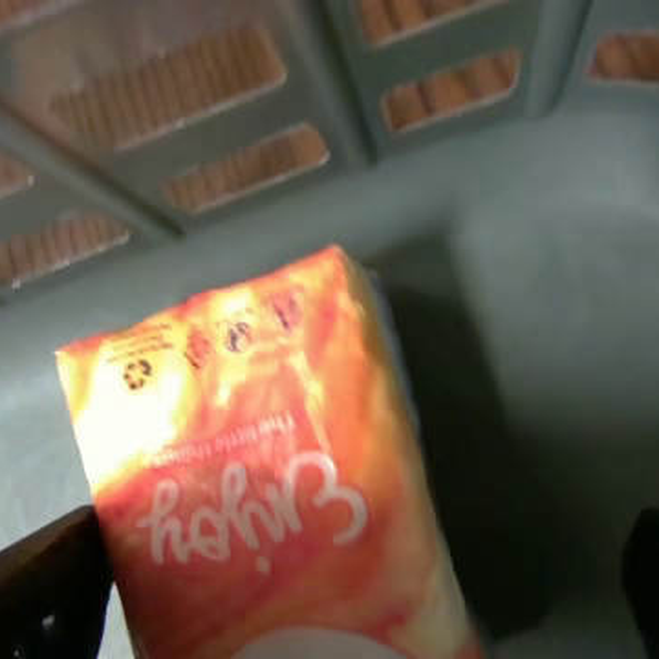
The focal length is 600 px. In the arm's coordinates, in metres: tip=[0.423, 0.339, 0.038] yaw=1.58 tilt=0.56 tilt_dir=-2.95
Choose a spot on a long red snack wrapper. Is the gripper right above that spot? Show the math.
Long red snack wrapper: at (246, 432)
Where the gripper would land: (360, 540)
Gap right in the image ≈ -0.014 m
Gap up in the image ≈ 0.018 m
Image right, in the arm's axes = (cos(yaw), sin(yaw)) = (cos(1.58), sin(1.58)) = (-0.009, 1.000)
Image up, in the arm's axes = (-sin(yaw), cos(yaw)) = (-1.000, -0.009)
Move = gap right × image right + gap up × image up = -0.014 × (-0.009, 1.000) + 0.018 × (-1.000, -0.009) = (-0.018, -0.014) m
Goal = tip + move = (0.423, 0.339) + (-0.018, -0.014) = (0.405, 0.325) m
Distance to move = √((-0.018)² + (-0.014)²) = 0.023 m
Lined up (within 0.02 m)? 0.023 ≥ 0.02, so no
